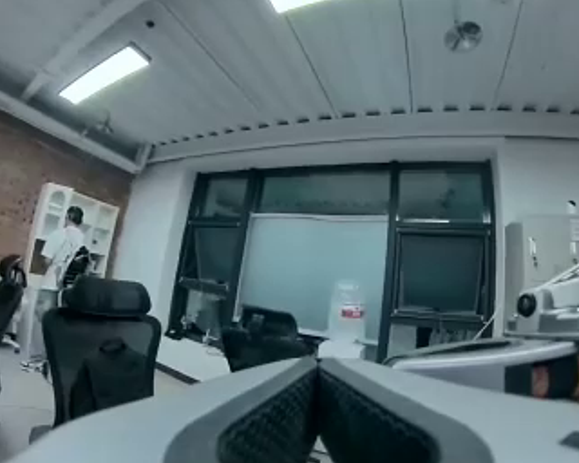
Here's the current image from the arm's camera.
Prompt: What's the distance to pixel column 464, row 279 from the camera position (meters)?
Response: 2.246

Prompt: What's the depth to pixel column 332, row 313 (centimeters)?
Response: 203.4

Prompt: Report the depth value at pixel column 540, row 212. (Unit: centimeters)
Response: 173.9

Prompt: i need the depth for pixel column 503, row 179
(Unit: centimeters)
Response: 191.8

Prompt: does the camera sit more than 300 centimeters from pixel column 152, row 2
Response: nope

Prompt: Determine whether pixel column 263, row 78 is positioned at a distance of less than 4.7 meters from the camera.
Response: yep

